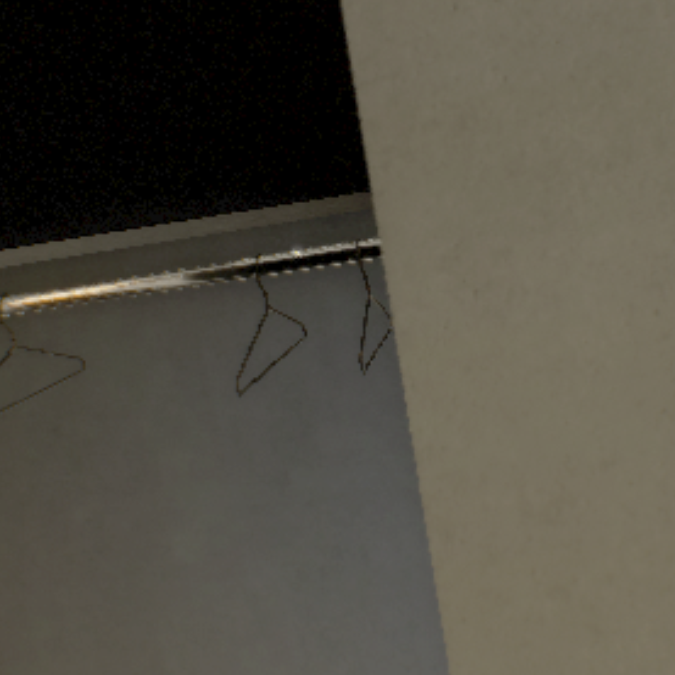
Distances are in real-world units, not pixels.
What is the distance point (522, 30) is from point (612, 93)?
0.29ft

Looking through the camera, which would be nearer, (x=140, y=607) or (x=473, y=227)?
(x=473, y=227)

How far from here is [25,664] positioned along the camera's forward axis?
1.59m

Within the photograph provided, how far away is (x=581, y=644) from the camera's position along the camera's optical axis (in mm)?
687

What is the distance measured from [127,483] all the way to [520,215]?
1073mm

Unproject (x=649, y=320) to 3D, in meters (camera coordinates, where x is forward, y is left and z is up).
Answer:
(0.62, -0.26, 0.02)

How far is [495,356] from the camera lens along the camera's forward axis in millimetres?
644

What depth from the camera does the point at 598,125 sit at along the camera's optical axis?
59 cm

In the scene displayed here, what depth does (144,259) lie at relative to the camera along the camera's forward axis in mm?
1396

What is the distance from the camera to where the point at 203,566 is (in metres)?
1.50

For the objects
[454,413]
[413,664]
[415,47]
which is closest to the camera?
[415,47]

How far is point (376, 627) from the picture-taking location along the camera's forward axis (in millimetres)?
1487

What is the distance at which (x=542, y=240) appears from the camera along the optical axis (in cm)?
62

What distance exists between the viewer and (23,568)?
61.0 inches

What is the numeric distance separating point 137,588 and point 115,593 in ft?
0.14

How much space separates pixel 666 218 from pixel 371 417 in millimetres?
859

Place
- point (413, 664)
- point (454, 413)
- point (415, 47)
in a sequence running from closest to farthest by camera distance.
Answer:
point (415, 47), point (454, 413), point (413, 664)

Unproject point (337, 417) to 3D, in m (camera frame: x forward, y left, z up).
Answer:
(1.41, -0.01, -0.13)

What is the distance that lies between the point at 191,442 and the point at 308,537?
27 cm

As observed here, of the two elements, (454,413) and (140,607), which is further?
(140,607)

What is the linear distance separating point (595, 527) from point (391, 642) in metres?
0.91

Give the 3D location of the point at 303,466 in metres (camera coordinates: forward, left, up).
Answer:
(1.44, 0.05, -0.22)
